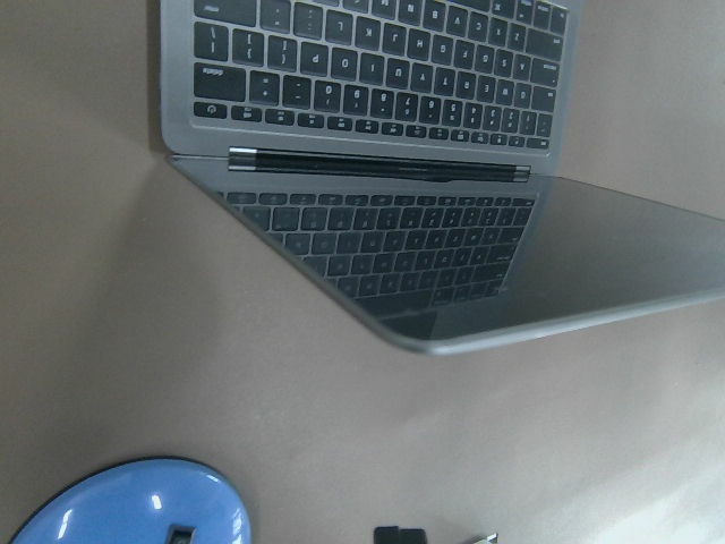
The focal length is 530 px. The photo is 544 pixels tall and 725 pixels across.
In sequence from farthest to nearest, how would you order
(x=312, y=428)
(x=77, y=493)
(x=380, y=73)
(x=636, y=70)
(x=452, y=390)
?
(x=636, y=70)
(x=452, y=390)
(x=312, y=428)
(x=380, y=73)
(x=77, y=493)

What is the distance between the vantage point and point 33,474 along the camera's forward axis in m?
0.27

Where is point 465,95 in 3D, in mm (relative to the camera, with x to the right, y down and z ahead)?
(71, -125, 369)

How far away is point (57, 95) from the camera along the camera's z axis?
0.796 feet

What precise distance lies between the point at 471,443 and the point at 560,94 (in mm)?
301

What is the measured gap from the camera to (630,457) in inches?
24.63

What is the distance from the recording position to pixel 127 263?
0.899 feet

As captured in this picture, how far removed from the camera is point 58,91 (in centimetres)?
24.3

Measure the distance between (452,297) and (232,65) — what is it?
7.91 inches

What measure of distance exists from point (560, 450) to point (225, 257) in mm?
411

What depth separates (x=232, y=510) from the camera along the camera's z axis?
0.33 m

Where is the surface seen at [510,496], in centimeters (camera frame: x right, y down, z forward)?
(14.1, 21.2, 50.4)

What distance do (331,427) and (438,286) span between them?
0.814 feet

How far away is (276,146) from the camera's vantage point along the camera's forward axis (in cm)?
29.8

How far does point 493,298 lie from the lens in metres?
0.14

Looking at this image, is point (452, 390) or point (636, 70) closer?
point (452, 390)

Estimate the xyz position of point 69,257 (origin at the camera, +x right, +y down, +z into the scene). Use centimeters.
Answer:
(-14.4, -0.8, 25.9)

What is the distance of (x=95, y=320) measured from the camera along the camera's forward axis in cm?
27.1

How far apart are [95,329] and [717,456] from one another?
87.3 centimetres

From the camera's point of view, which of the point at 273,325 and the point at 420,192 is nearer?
the point at 420,192

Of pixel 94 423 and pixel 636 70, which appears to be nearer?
pixel 94 423

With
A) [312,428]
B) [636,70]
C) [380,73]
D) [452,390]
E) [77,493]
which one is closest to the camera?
[77,493]

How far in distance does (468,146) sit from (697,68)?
1.126 ft
